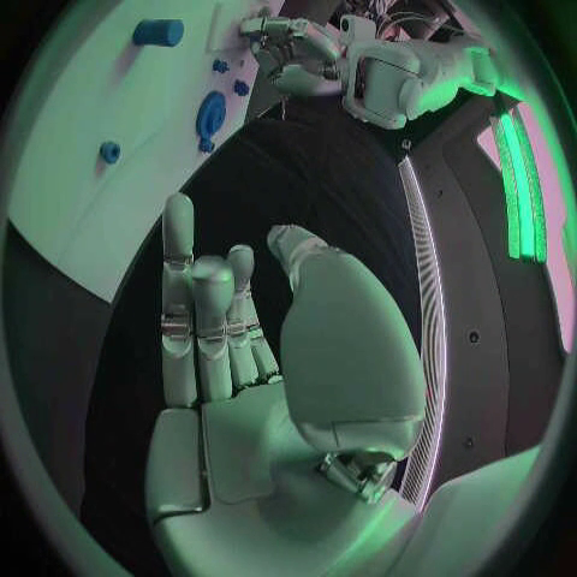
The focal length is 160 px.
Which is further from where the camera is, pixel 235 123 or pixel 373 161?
pixel 373 161

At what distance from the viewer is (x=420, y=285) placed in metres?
1.642

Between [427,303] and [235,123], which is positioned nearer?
[235,123]

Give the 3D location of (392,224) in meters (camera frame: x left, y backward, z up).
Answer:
(-1.287, -1.625, 0.610)

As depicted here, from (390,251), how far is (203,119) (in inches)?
69.60

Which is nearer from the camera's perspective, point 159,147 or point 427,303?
point 159,147

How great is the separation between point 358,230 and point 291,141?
85.4 centimetres

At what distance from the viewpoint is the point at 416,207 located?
1.912m

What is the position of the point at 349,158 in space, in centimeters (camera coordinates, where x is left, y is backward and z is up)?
(-74.7, -155.5, 119.9)

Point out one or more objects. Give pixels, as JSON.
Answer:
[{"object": "cylinder", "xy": [159, 31]}]

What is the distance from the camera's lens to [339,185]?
131.7cm

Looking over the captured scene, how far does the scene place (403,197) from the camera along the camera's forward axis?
2.040 meters

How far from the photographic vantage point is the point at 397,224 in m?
1.689

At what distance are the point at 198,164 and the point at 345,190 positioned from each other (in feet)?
4.702

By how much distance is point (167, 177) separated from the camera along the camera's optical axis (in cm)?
17.3

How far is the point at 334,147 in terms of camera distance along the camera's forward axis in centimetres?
148.4

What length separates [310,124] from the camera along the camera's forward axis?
1.419 m

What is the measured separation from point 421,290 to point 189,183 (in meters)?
2.348
